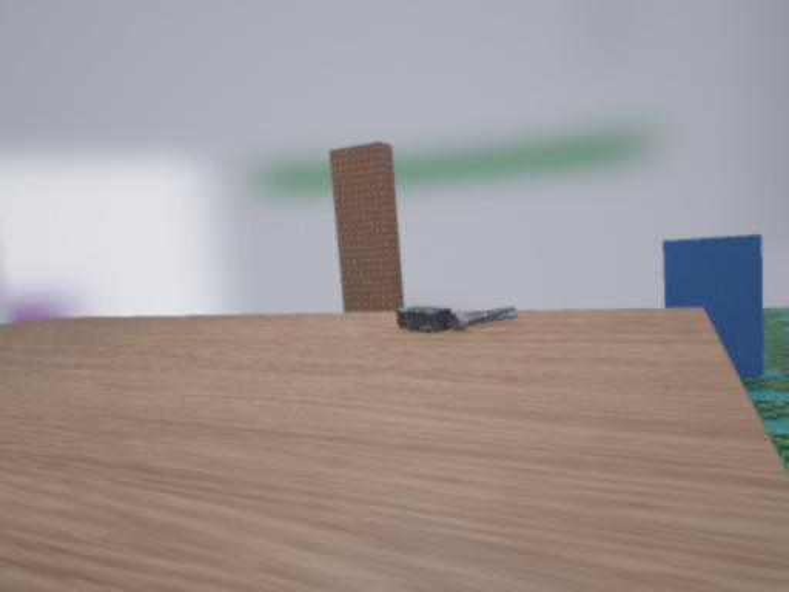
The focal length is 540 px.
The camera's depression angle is 6 deg.
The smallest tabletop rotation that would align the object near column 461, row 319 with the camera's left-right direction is 27 deg.
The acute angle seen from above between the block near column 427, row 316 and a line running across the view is 50 deg.
